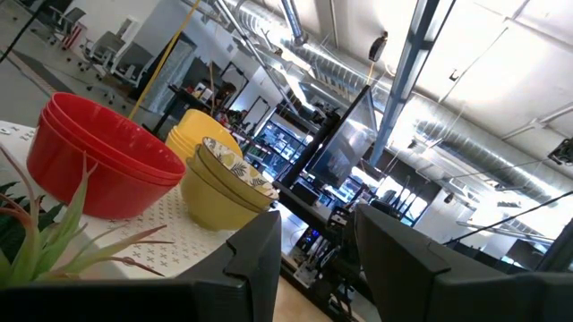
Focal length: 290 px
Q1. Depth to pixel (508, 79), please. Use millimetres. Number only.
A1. 2645

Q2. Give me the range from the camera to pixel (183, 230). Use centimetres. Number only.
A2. 29.3

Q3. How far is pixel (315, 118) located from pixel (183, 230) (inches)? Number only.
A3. 170.7

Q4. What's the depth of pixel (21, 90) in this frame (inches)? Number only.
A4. 106.3

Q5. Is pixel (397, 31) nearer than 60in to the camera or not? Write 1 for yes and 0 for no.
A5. 0

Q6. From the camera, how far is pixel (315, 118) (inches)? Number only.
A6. 178.2

